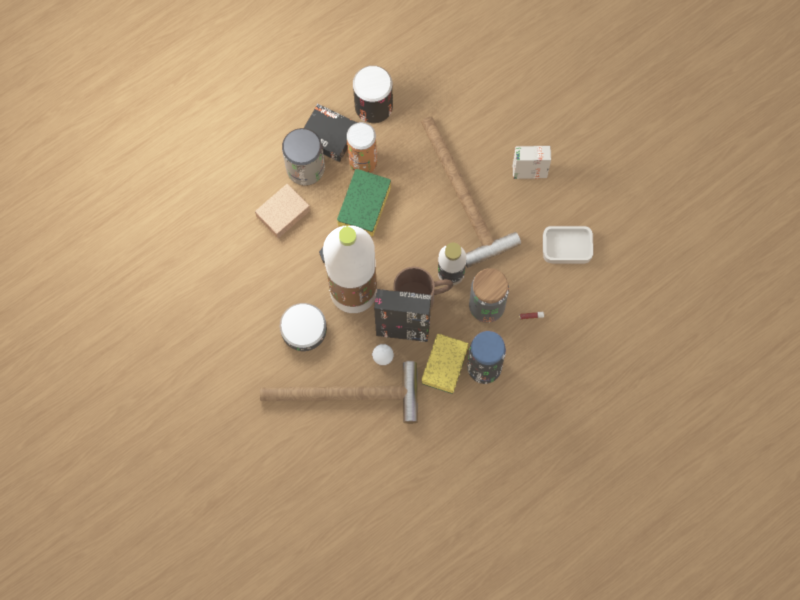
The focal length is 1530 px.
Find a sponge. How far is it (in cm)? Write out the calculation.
Pixel: (364, 201)
Endpoints: (346, 196), (382, 209)
Size in the image = sqrt((382 - 346)^2 + (209 - 196)^2) = 38 px
True size: about 7.4 cm
Distance = focal length * true size / size in the image = 1530 * 7.4 / 38 = 297.9 cm
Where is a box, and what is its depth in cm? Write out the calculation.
Pixel: (531, 162)
Endpoints: (513, 162), (550, 162)
Size in the image = 550 - 513 = 37 px
True size: about 6.9 cm
Distance = focal length * true size / size in the image = 1530 * 6.9 / 37 = 285.3 cm
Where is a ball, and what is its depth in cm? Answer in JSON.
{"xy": [383, 354], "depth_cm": 277.3}
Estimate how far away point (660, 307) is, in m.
2.835
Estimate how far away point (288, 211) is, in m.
2.864
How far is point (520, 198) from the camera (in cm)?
290.0
